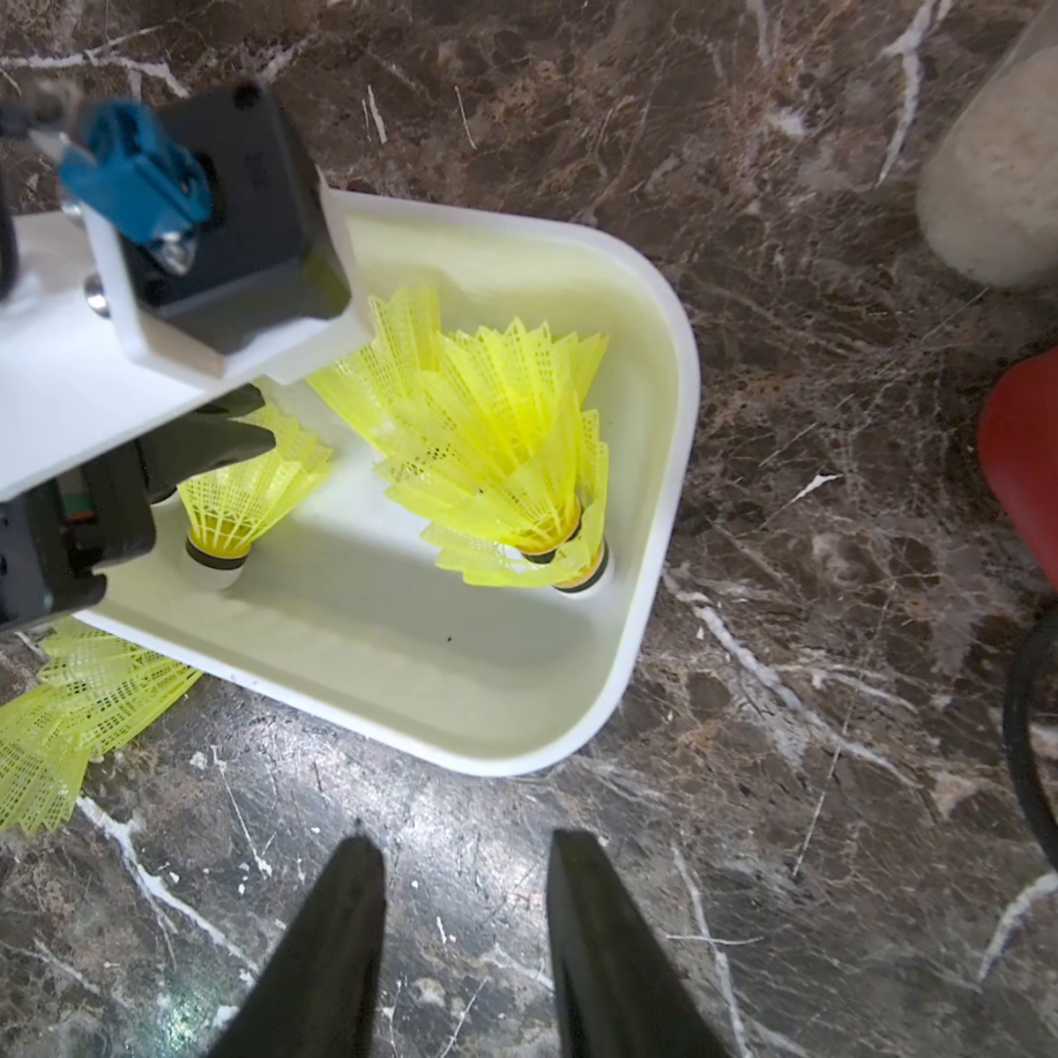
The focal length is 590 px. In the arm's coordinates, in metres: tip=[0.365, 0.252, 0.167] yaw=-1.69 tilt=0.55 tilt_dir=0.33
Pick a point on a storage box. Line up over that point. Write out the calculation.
Storage box: pixel (684, 412)
Spot straight below the gripper: (562, 674)
Error right in the picture ≈ 0.040 m
Error up in the picture ≈ 0.084 m
Picture right, in the arm's axes = (cos(yaw), sin(yaw)) = (cos(-1.69), sin(-1.69)) = (-0.119, -0.993)
Picture up, in the arm's axes = (-sin(yaw), cos(yaw)) = (0.993, -0.119)
Move = error right × picture right + error up × picture up = 0.040 × (-0.119, -0.993) + 0.084 × (0.993, -0.119) = (0.079, -0.050) m
Goal = tip + move = (0.365, 0.252) + (0.079, -0.050) = (0.444, 0.202) m
Distance to move = √(0.079² + (-0.050)²) = 0.093 m
Lined up to begin with (within 0.02 m)? 0.093 ≥ 0.02, so no
